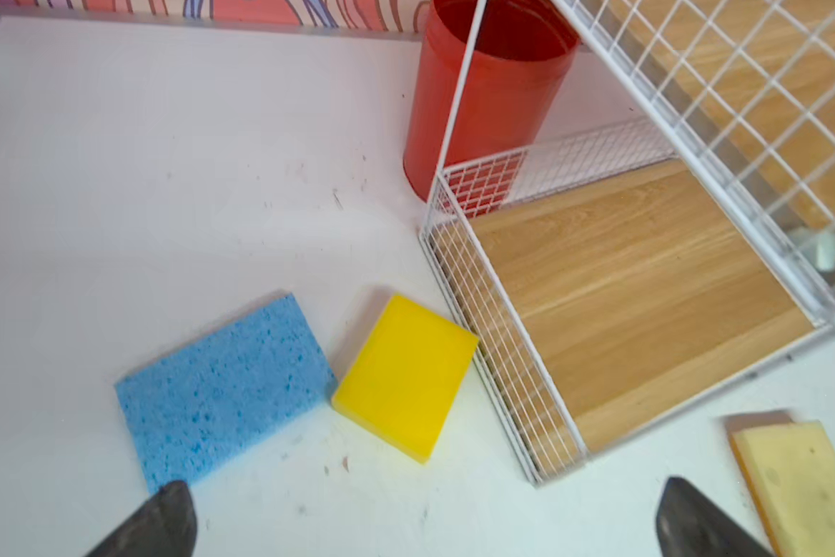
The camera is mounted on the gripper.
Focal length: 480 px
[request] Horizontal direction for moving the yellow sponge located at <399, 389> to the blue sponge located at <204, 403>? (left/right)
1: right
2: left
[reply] 2
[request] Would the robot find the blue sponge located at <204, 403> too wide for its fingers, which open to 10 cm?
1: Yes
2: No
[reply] 2
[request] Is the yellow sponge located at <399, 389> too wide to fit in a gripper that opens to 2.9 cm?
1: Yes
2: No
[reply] 1
